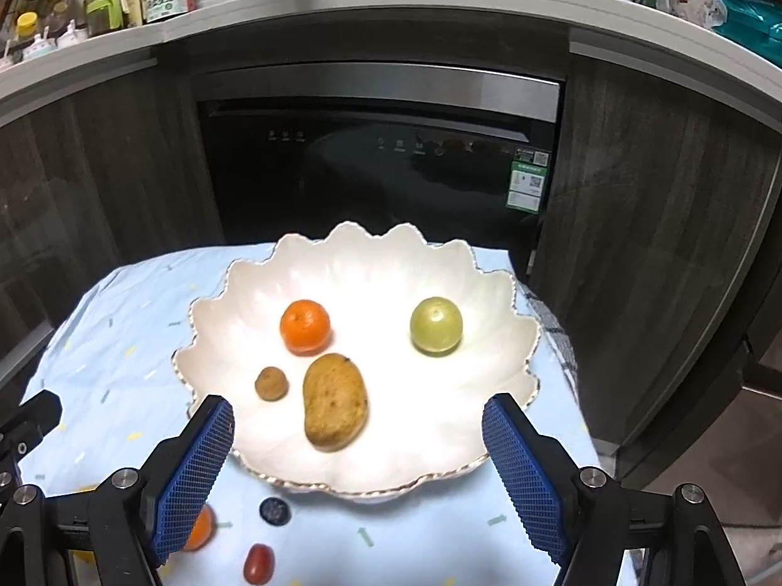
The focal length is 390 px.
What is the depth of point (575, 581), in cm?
4.5
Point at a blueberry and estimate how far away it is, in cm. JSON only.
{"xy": [274, 511], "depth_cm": 23.2}
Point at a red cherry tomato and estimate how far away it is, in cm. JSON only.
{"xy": [258, 564], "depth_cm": 19.7}
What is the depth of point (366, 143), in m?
0.51
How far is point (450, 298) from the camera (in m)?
0.37
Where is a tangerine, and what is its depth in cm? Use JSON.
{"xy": [305, 326], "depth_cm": 33.1}
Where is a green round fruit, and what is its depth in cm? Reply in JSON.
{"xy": [436, 326], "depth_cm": 32.0}
